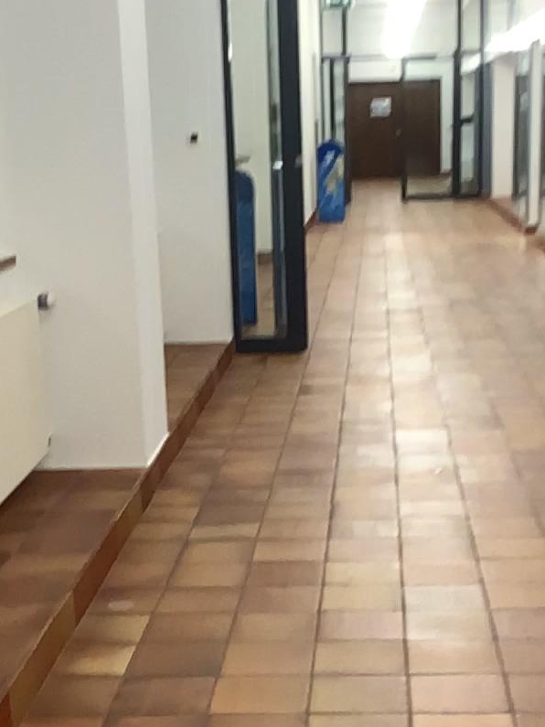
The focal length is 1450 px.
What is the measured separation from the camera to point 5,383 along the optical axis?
475cm

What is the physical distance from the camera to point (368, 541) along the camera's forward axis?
15.6 feet

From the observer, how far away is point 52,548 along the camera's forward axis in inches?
179

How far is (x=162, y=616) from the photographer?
4.11 metres
